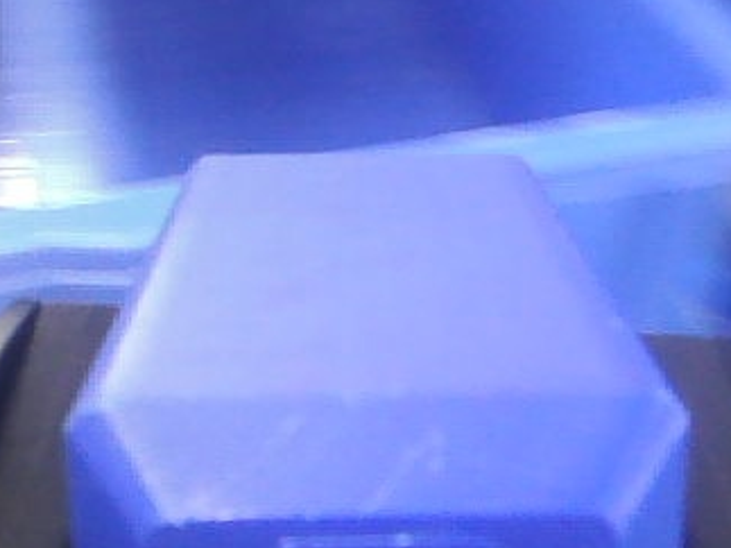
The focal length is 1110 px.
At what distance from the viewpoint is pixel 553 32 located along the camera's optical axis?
0.504 metres

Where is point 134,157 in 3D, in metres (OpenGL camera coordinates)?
(-0.120, 0.061, -0.581)

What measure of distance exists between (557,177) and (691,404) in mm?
239

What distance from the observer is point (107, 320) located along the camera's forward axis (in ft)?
0.354

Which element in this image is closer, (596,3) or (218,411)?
(218,411)

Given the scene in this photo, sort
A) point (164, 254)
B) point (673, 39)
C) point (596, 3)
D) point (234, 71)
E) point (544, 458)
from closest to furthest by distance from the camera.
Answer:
point (544, 458)
point (164, 254)
point (673, 39)
point (596, 3)
point (234, 71)

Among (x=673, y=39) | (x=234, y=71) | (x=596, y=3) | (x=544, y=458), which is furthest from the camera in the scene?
(x=234, y=71)

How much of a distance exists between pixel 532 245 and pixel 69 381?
0.142 feet

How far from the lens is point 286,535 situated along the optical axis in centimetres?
7.1

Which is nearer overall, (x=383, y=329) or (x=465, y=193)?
(x=383, y=329)

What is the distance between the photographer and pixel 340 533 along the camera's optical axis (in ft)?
0.235

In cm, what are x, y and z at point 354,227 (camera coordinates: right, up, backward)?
(-0.1, 0.4, -10.0)

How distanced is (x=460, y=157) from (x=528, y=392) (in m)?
0.041

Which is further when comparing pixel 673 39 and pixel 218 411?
pixel 673 39

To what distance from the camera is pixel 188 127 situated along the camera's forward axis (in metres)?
0.595

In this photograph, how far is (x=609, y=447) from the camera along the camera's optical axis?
75 mm

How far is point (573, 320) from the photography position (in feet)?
0.284

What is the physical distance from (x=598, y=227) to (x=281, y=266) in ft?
0.913

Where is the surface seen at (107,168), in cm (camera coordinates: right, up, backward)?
(-13.2, 5.4, -56.9)

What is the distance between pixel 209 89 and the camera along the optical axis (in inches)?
24.23

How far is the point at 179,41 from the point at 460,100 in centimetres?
17.1

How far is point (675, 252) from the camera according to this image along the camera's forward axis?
0.381 meters
